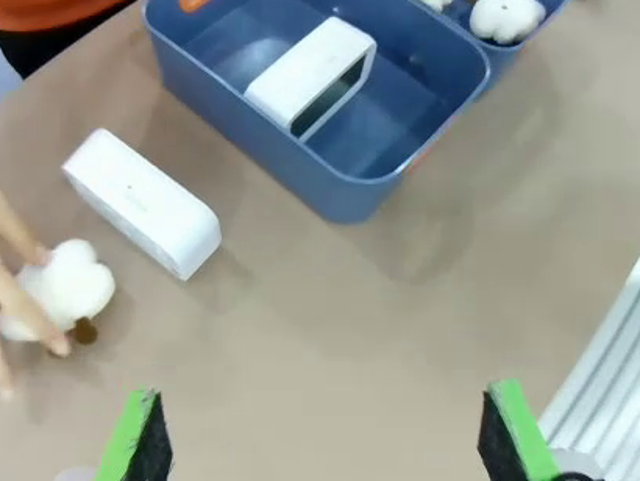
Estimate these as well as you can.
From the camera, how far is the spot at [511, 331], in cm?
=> approx. 48.7 cm
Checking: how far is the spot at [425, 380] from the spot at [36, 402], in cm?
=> approx. 32.7 cm
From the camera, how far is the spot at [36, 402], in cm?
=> approx. 41.6 cm
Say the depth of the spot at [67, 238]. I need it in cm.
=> approx. 47.2 cm
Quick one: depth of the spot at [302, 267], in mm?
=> approx. 488 mm
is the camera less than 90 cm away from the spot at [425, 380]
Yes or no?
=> yes
